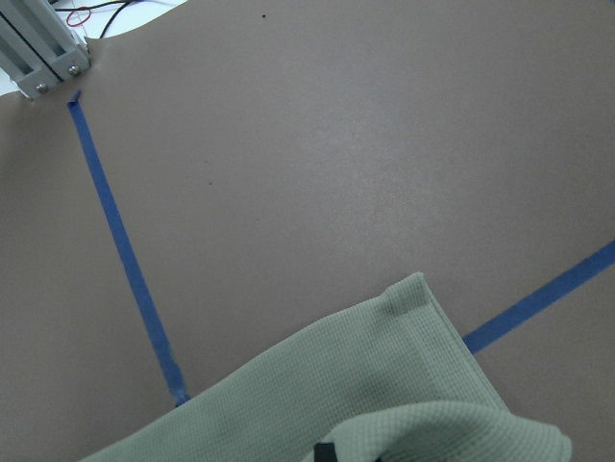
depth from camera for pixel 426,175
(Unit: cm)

Approximately 28.7 cm.

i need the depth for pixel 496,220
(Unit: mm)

Somewhere near 262 mm.

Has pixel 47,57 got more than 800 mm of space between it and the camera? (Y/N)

N

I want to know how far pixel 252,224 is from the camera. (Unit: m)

0.299 m.

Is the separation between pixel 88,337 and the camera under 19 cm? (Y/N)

N

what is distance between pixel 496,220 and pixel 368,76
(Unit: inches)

About 5.9 in, straight-line.

